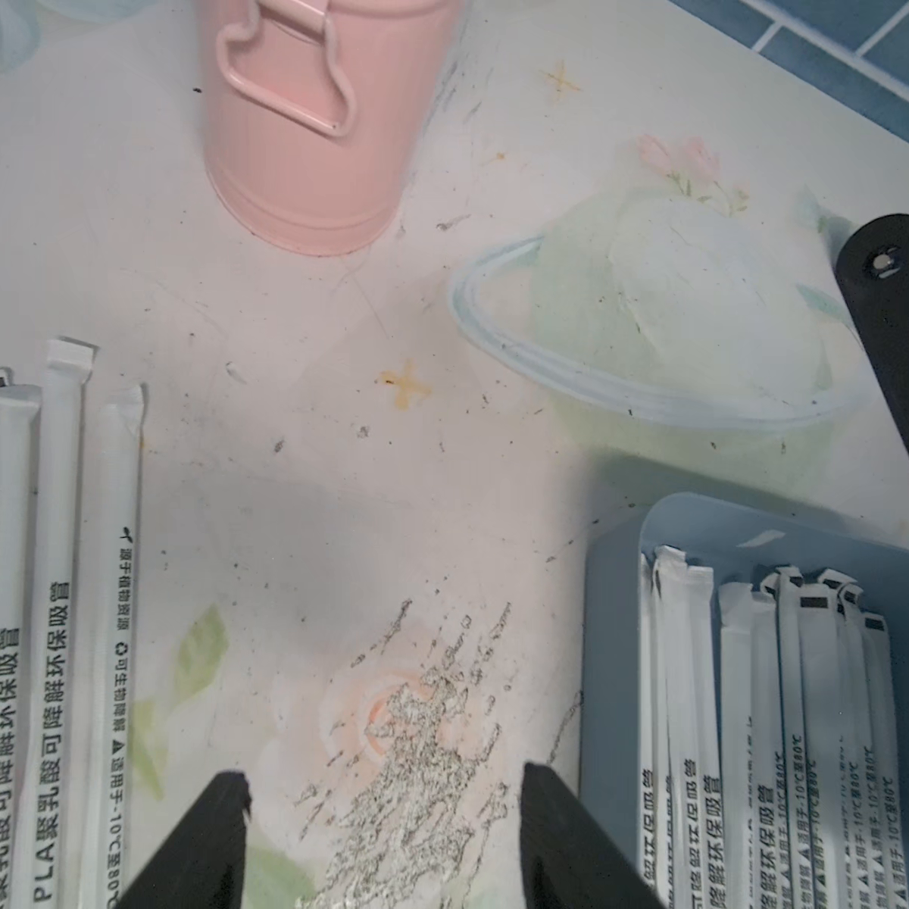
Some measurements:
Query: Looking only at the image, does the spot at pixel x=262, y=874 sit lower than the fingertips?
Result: yes
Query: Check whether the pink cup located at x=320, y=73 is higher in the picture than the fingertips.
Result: yes
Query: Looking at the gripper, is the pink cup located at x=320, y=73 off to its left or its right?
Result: left
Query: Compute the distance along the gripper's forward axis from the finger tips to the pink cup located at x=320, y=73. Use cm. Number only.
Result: 12.8
